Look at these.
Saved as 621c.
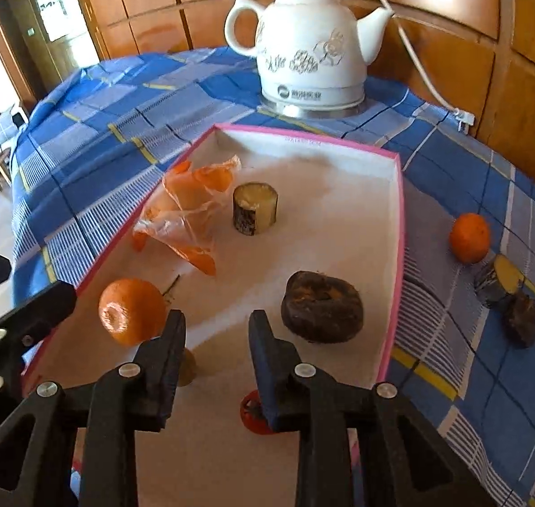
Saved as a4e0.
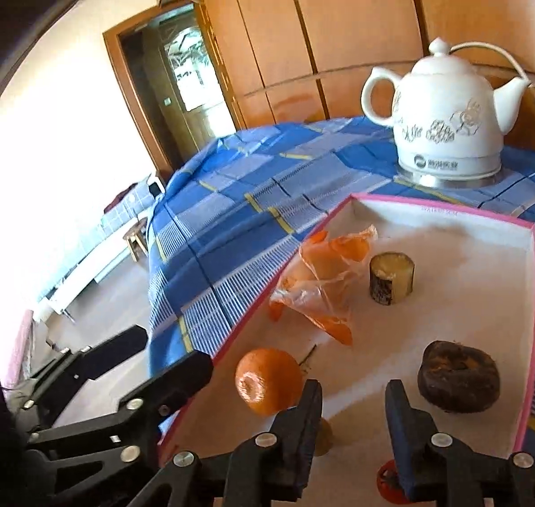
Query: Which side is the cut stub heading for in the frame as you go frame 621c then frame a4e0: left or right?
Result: right
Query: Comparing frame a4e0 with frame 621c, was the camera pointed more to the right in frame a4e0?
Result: no
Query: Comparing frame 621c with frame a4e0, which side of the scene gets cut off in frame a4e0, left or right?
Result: right
